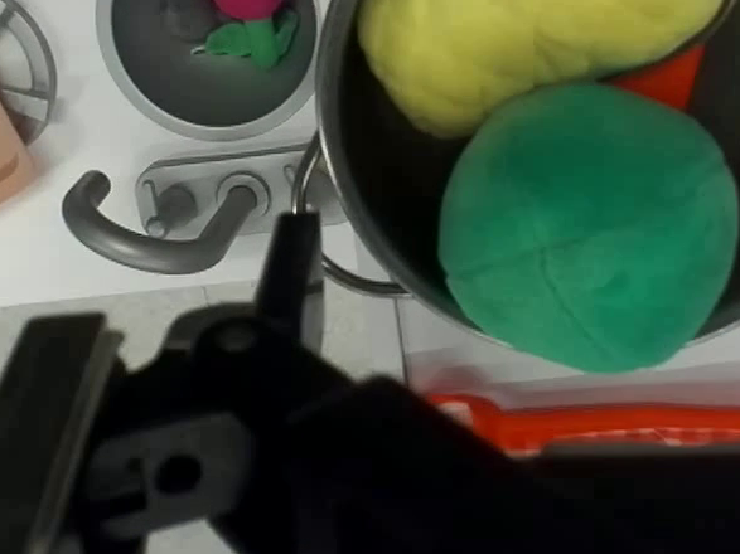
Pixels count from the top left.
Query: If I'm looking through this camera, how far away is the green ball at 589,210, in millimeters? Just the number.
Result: 168
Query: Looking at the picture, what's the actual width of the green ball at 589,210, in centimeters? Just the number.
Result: 5.7
